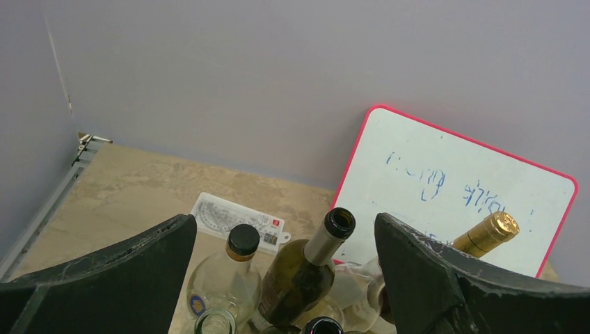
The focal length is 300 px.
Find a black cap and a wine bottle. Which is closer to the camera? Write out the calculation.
Black cap: at (244, 236), depth ≈ 27.1 cm
Wine bottle: at (298, 281), depth ≈ 32.0 cm
Comparison: 27.1 < 32.0
Closer: black cap
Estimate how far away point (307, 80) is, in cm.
50.6
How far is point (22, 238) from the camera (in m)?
0.463
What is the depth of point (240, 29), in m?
0.451
